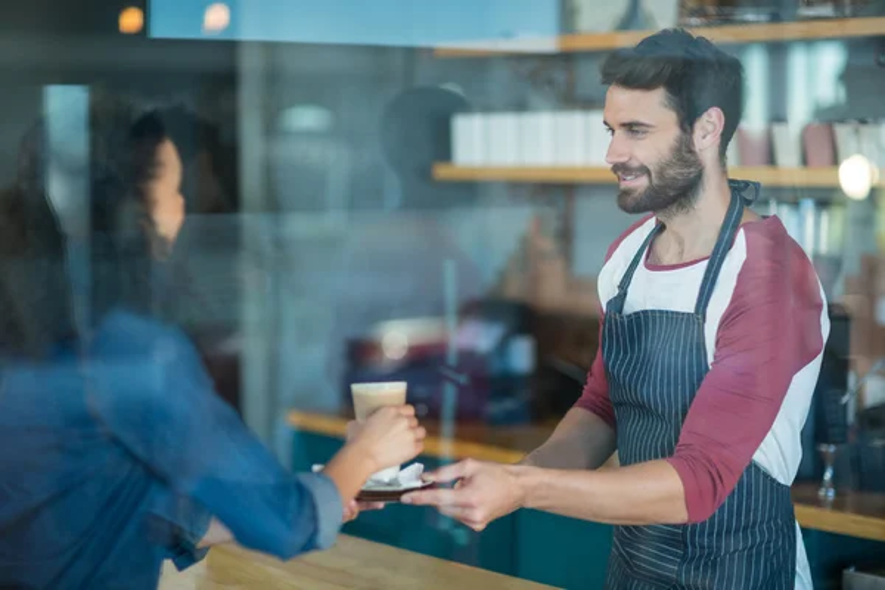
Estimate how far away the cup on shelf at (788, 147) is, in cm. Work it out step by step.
Edge pixels: (786, 122), (786, 167)
Actual size ≈ 8.6 cm
Size in pixels = 167 − 122 = 45 px
Focal length ≈ 1250 px
Distance = focal length × actual size / size in pixels = 1250 × 8.6 / 45 = 238.9 cm
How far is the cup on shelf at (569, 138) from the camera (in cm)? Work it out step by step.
Edge pixels: (569, 110), (569, 165)
Actual size ≈ 12.4 cm
Size in pixels = 165 − 110 = 55 px
Distance = focal length × actual size / size in pixels = 1250 × 12.4 / 55 = 281.8 cm
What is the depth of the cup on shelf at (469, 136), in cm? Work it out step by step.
Edge pixels: (468, 112), (468, 165)
Actual size ≈ 14.1 cm
Size in pixels = 165 − 112 = 53 px
Distance = focal length × actual size / size in pixels = 1250 × 14.1 / 53 = 332.5 cm
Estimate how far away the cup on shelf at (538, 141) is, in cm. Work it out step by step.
Edge pixels: (537, 111), (536, 165)
Actual size ≈ 13.3 cm
Size in pixels = √((537 − 536)² + (165 − 111)²) = 54 px
Distance = focal length × actual size / size in pixels = 1250 × 13.3 / 54 = 307.9 cm
